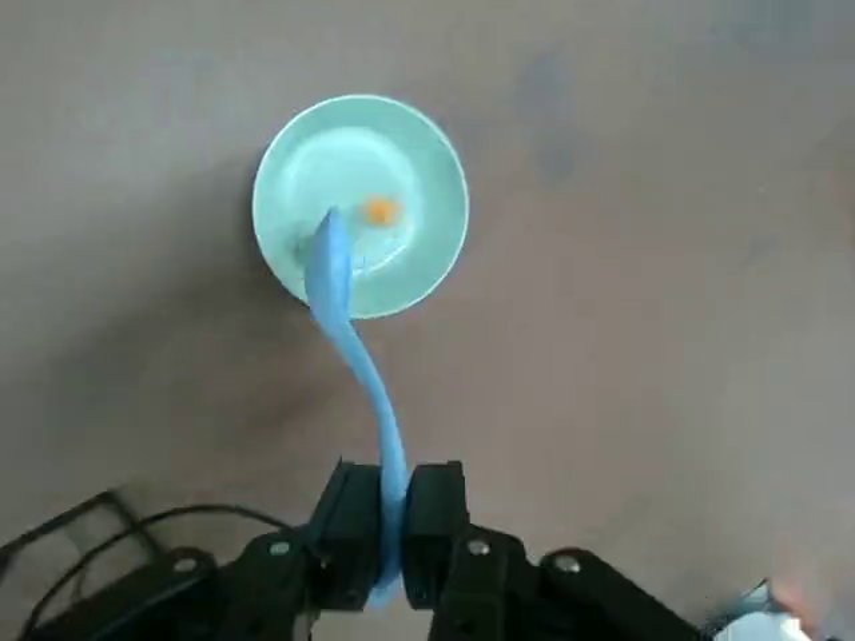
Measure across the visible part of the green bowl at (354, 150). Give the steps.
Actual size ~ 11.9 cm
Opposite edges: (258, 171), (464, 237)
Apparent size = sqrt((464 - 258)**2 + (237 - 171)**2) = 216 px
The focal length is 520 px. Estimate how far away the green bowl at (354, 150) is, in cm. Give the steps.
Depth = focal length * actual size / apparent size = 520 * 11.9 / 216 = 28.6 cm
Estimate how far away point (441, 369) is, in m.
0.377
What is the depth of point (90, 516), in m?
0.316
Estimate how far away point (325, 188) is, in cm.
30.8
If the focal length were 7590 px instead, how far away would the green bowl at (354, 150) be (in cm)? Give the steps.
Depth = focal length * actual size / apparent size = 7590 * 11.9 / 216 = 418.2 cm
